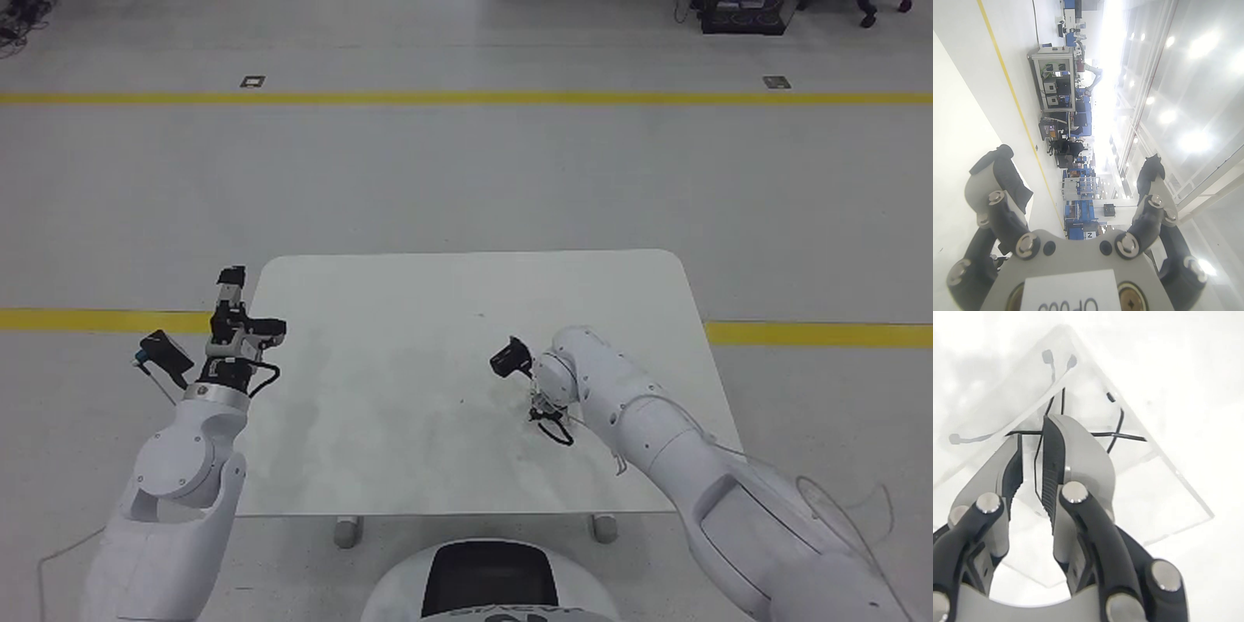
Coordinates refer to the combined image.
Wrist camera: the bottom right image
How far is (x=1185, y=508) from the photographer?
0.198 metres

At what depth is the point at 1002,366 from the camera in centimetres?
10.5

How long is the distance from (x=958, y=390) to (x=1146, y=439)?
102mm

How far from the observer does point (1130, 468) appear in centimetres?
16.3

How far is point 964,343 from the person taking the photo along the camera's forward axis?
9.4 centimetres

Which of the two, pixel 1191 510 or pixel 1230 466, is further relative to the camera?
pixel 1191 510

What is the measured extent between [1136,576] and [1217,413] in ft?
0.344

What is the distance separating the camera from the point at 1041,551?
0.687ft

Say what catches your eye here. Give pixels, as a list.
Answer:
- black zip tie (1127,437)
- clear plastic plate (1160,498)

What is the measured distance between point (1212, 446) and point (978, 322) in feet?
0.455

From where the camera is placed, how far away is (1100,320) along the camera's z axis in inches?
3.98

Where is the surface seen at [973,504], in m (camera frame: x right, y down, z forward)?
(-0.039, 0.013, 0.083)

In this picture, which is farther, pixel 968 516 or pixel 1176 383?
pixel 1176 383

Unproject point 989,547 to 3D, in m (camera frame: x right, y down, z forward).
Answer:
(-0.032, 0.025, 0.080)

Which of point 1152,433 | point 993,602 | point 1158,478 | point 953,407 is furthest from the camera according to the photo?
point 1158,478

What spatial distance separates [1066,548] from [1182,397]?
0.092m

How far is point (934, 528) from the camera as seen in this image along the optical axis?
0.171 meters

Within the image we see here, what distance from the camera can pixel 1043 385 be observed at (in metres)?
0.115
